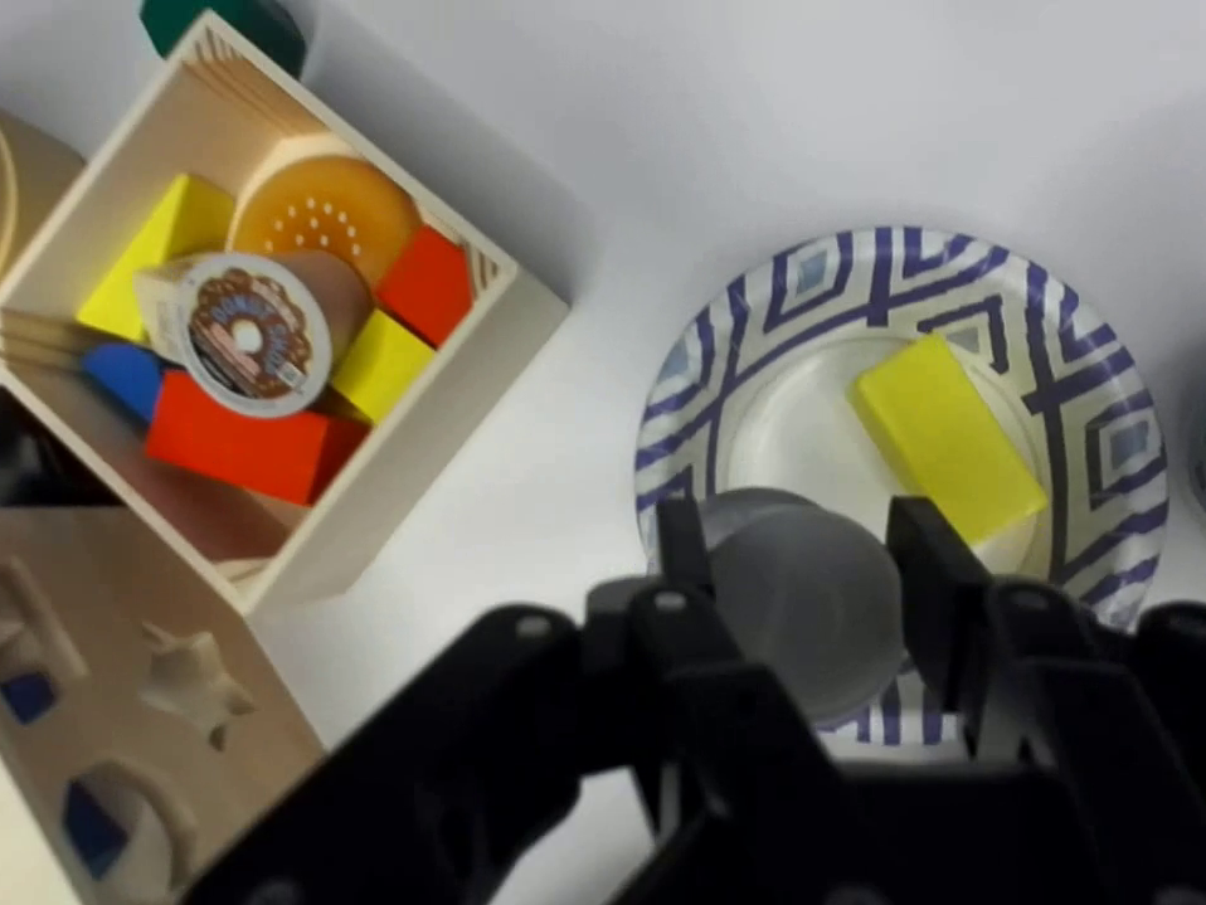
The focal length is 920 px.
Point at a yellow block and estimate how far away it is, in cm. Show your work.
Position in the image: (949, 442)
Edge pixels: (888, 358), (1003, 531)
Span in pixels = sqrt((1003 - 888)^2 + (531 - 358)^2) = 208 px
True span ≈ 5.9 cm
Distance = focal length * true span / span in pixels = 920 * 5.9 / 208 = 26.1 cm
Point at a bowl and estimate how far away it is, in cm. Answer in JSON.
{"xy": [1126, 442], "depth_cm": 25.9}
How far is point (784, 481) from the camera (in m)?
0.299
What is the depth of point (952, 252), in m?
0.266
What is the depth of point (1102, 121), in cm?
29.6
